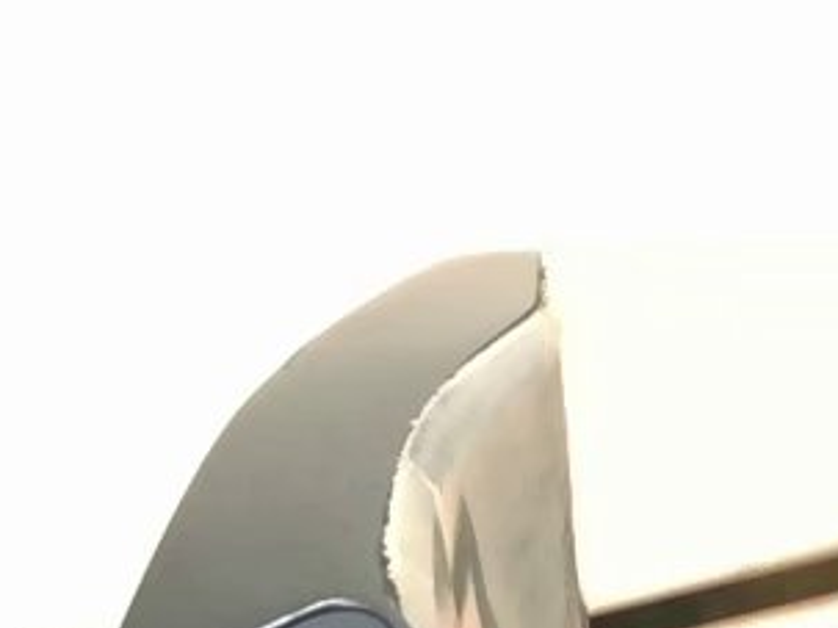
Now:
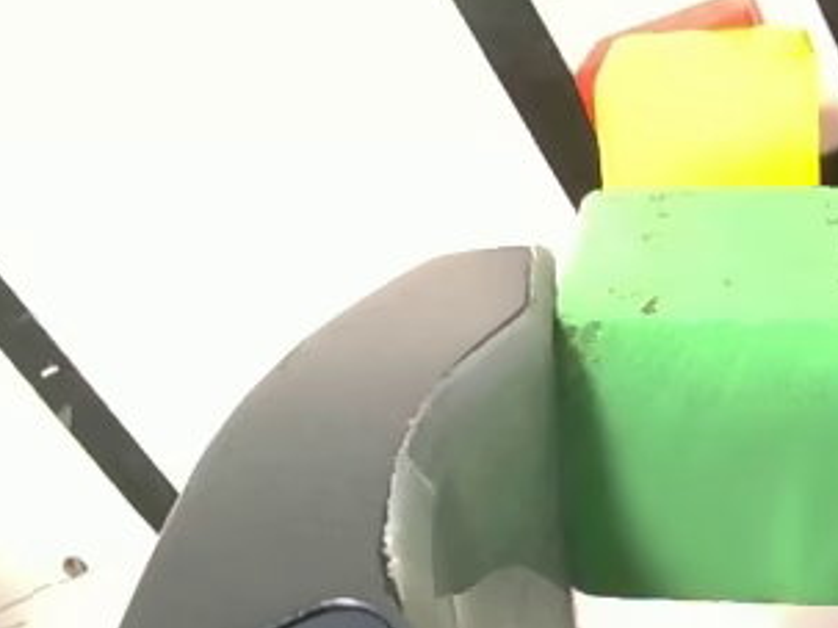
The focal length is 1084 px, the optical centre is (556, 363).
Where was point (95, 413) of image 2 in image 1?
out of view
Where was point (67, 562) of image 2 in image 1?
out of view
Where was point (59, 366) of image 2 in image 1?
out of view
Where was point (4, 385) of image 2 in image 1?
out of view
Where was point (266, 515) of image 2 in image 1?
on the gripper
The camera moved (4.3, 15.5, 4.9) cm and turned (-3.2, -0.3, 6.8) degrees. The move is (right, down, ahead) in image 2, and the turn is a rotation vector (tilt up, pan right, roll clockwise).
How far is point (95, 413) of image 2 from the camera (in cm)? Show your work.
In image 1: out of view, so can't triangulate
Depth by eye ≈ 35.4 cm
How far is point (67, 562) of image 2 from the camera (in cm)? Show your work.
In image 1: out of view, so can't triangulate
Depth by eye ≈ 38.8 cm
